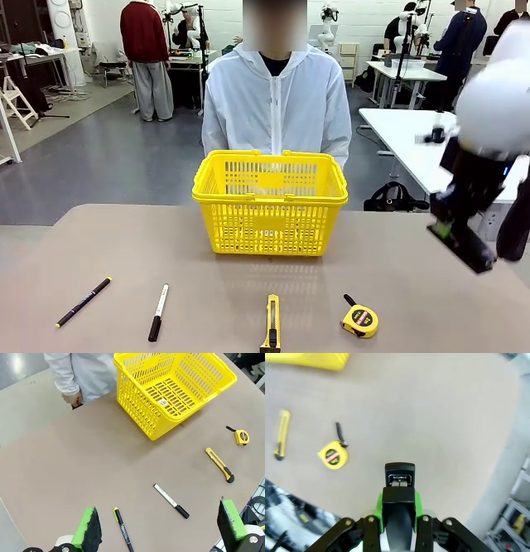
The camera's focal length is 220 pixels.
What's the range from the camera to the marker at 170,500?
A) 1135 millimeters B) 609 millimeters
B) 609 millimeters
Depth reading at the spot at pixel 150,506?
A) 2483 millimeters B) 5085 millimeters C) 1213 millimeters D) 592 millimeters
D) 592 millimeters
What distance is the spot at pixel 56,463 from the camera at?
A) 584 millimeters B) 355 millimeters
A) 584 millimeters
